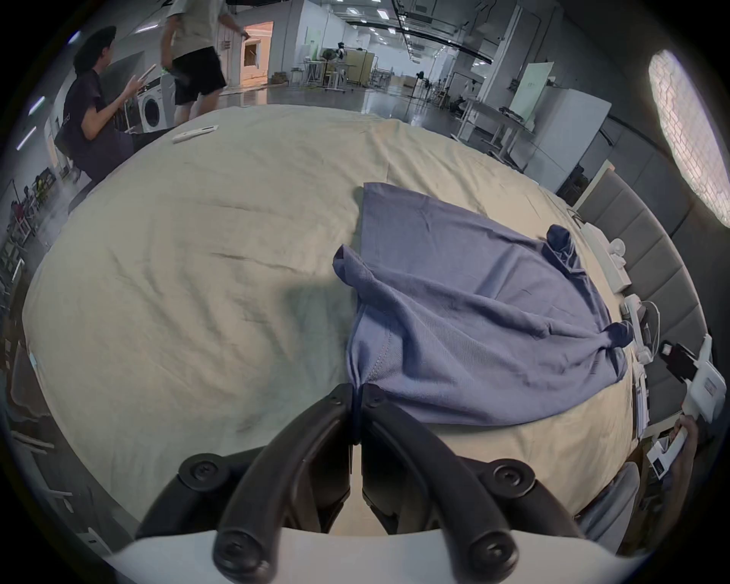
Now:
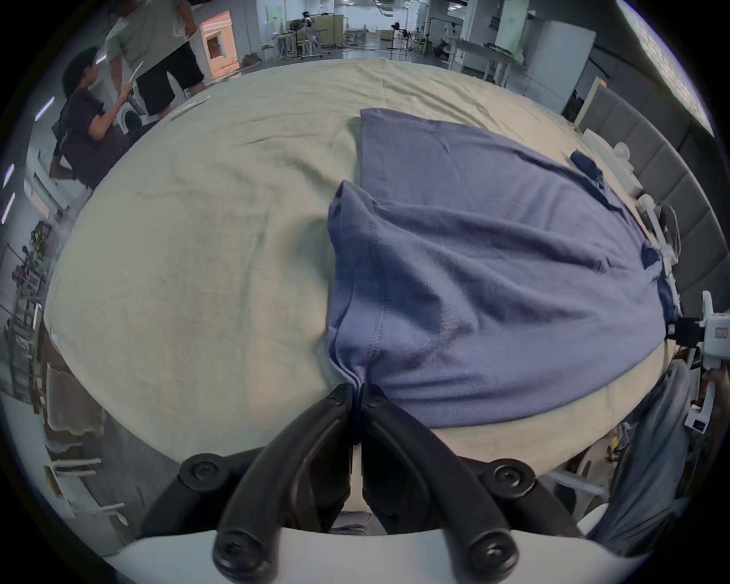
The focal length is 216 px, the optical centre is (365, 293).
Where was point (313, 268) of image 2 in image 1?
hidden
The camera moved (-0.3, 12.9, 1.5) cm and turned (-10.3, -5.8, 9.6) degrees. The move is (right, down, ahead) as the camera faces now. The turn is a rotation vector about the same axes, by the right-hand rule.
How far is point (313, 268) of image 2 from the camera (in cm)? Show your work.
Match in image 1: hidden, so can't triangulate
Estimated depth ~ 13.1 cm
